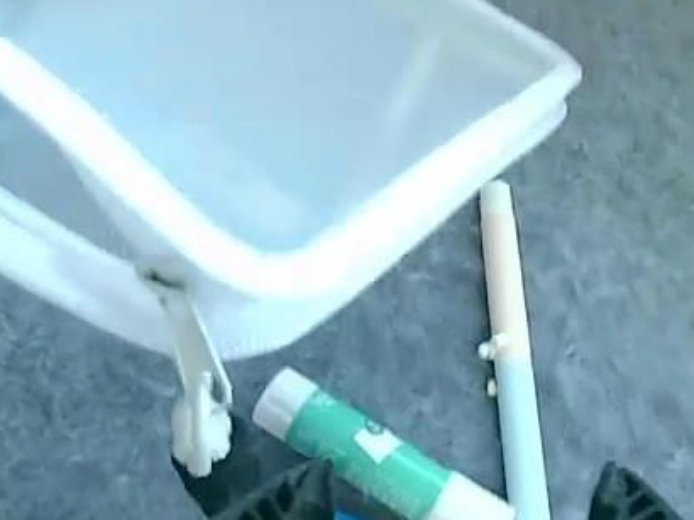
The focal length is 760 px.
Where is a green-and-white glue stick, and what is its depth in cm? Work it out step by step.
Position in the image: (435, 497)
Edges: (367, 492), (400, 440)
Apparent size = sqrt((400 - 367)^2 + (492 - 440)^2) = 62 px
Actual size ≈ 1.7 cm
Depth = focal length * actual size / apparent size = 760 * 1.7 / 62 = 20.8 cm
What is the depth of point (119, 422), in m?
0.227
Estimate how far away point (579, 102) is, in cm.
30.9
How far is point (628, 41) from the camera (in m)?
0.329
